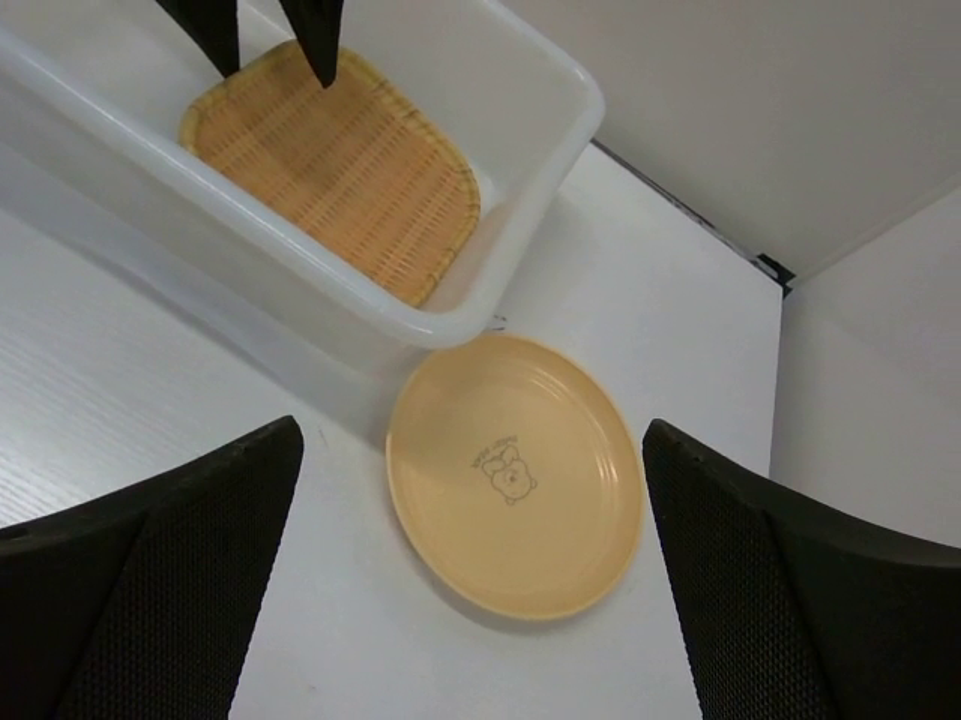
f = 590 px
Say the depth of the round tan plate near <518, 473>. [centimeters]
42.2
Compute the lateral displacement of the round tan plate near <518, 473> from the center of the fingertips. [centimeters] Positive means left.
-2.3
